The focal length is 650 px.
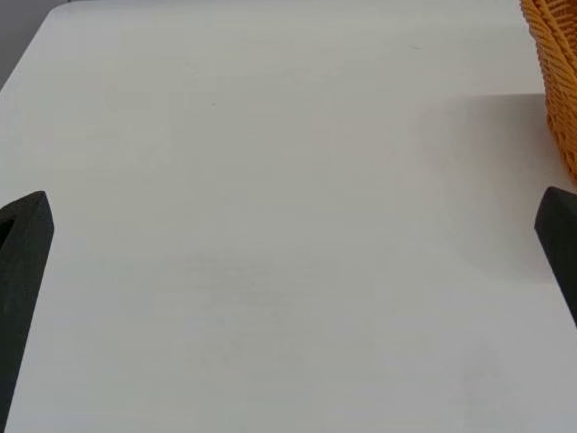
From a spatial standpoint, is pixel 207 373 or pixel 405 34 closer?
pixel 207 373

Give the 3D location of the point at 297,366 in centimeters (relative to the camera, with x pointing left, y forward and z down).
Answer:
(-0.4, 33.5, 7.8)

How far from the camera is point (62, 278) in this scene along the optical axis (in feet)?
1.26

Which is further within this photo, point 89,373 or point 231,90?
point 231,90

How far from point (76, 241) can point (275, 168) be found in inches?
5.80

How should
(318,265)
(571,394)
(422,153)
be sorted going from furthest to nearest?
(422,153)
(318,265)
(571,394)

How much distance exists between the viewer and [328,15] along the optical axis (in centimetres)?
65.9

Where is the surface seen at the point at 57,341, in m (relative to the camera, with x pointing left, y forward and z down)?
(0.128, 0.349, 0.069)

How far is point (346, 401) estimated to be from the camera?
318 millimetres

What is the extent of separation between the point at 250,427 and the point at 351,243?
141mm

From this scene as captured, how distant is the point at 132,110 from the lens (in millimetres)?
530

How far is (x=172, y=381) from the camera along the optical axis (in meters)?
0.33

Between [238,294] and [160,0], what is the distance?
1.454 feet

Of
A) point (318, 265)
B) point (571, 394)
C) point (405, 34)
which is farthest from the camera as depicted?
point (405, 34)

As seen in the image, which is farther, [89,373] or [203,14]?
[203,14]

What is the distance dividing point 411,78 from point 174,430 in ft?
1.22

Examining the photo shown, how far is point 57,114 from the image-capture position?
0.53 metres

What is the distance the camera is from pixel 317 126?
0.51m

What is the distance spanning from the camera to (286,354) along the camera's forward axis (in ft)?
1.12

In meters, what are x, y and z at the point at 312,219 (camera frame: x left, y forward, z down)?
(-0.015, 0.423, 0.002)

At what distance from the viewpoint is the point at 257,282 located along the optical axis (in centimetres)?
38.0

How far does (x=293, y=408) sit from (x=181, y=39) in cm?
42.2

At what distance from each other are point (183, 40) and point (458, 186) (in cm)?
31.7
